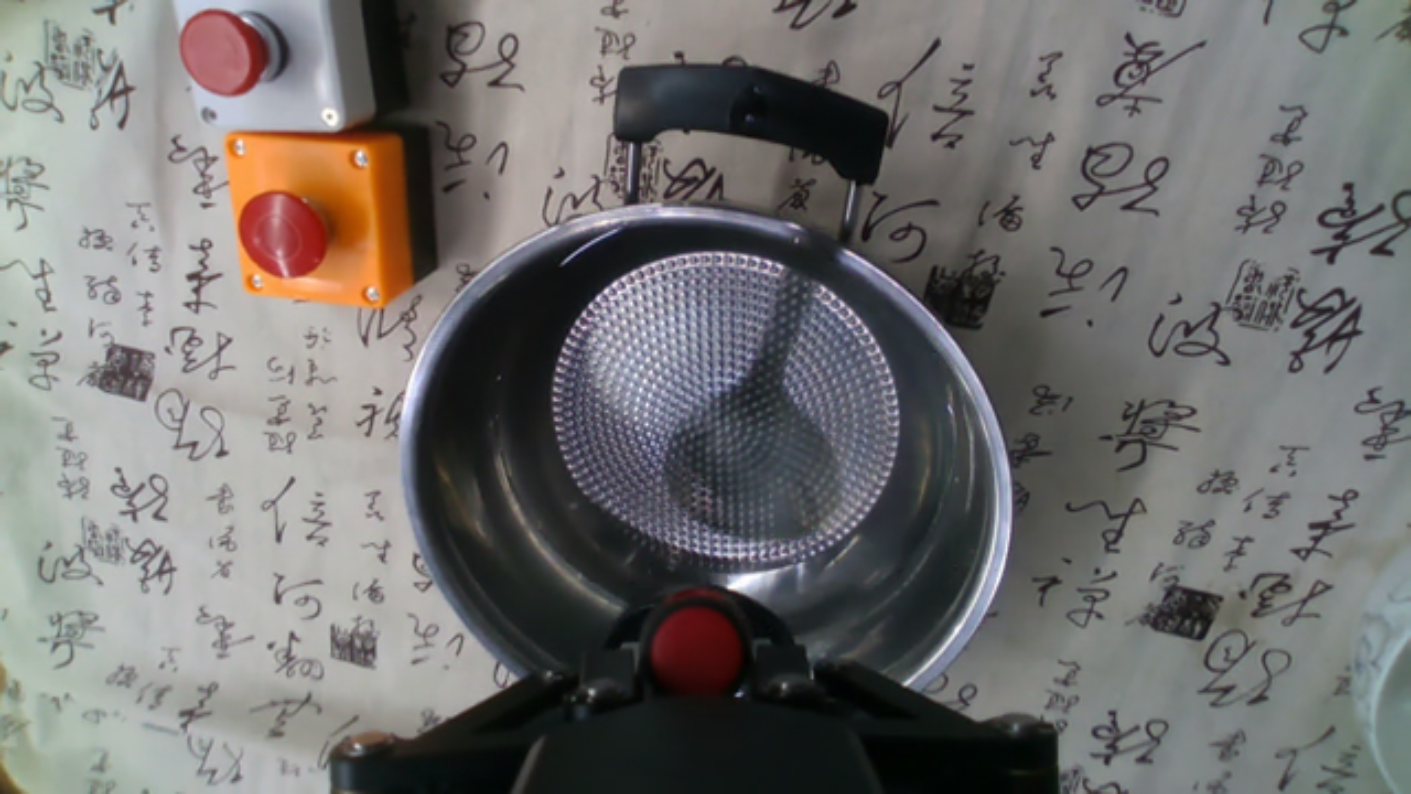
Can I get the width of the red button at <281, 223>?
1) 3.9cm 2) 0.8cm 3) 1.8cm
1
